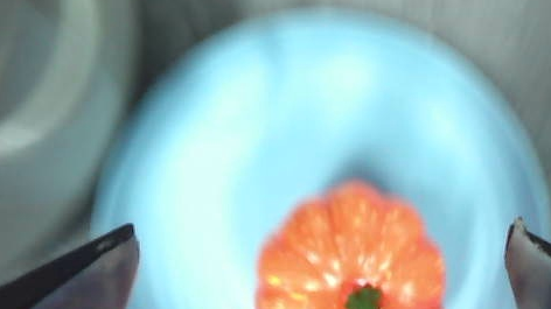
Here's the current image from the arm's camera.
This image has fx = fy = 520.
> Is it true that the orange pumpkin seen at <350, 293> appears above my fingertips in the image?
no
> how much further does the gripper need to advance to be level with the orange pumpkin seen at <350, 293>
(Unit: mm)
48
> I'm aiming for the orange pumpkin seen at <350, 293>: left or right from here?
right
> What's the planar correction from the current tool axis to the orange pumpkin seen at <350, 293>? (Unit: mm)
right by 10, down by 54
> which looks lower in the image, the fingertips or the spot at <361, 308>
the spot at <361, 308>
